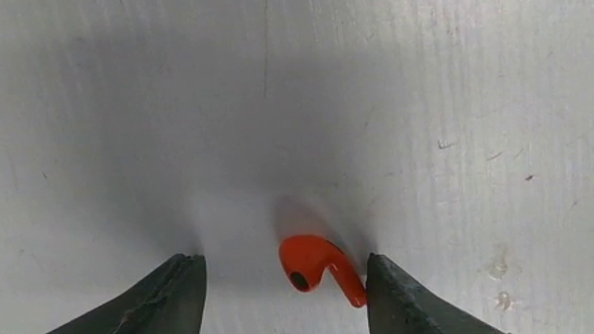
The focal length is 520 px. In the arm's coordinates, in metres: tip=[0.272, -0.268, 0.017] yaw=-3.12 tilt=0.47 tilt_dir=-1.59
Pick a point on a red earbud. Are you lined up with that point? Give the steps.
Red earbud: at (305, 255)
Spot straight below the gripper: (281, 262)
Error right in the image ≈ 0.007 m
Error up in the image ≈ 0.003 m
Image right, in the arm's axes = (cos(yaw), sin(yaw)) = (cos(-3.12), sin(-3.12)) = (-1.000, -0.022)
Image up, in the arm's axes = (-sin(yaw), cos(yaw)) = (0.022, -1.000)
Move = error right × image right + error up × image up = 0.007 × (-1.000, -0.022) + 0.003 × (0.022, -1.000) = (-0.007, -0.003) m
Target = tip + move = (0.272, -0.268) + (-0.007, -0.003) = (0.265, -0.271) m
Length of the move = √((-0.007)² + (-0.003)²) = 0.008 m
Lined up (within 0.02 m)? 0.008 < 0.02, so yes
